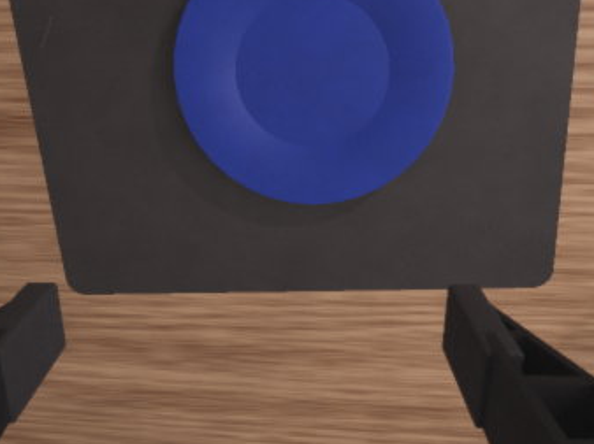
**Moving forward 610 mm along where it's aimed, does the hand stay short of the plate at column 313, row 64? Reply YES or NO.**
NO.

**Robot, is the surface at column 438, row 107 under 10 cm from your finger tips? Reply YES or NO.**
NO.

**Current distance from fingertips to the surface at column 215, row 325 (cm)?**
The fingertips are 31.8 cm from the surface at column 215, row 325.

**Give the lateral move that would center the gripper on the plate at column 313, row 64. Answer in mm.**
About 23 mm to the right.

